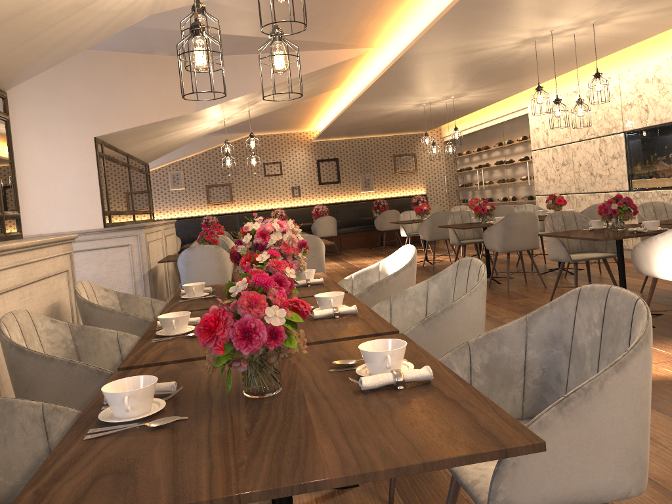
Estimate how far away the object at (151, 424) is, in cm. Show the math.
Endpoints: (87, 434), (187, 417)
Physical size ≈ 22.2 cm
Size in pixels = sqrt((187 - 87)^2 + (434 - 417)^2) = 101 px
Focal length ≈ 580 px
Depth = focal length * physical size / size in pixels = 580 * 22.2 / 101 = 127.5 cm
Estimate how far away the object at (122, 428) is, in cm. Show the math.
Endpoints: (86, 434), (187, 416)
Physical size ≈ 21.8 cm
Size in pixels = sqrt((187 - 86)^2 + (434 - 416)^2) = 103 px
Depth = focal length * physical size / size in pixels = 580 * 21.8 / 103 = 122.8 cm
